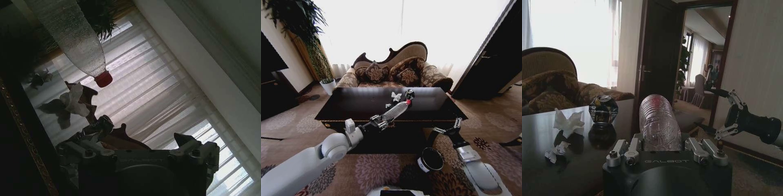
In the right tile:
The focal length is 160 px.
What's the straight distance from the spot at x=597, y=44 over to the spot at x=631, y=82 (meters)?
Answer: 0.95
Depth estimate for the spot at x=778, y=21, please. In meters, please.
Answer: 1.84
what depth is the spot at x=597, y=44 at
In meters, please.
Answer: 2.71
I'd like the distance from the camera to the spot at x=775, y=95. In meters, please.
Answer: 1.93
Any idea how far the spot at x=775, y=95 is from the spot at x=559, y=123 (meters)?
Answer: 2.31
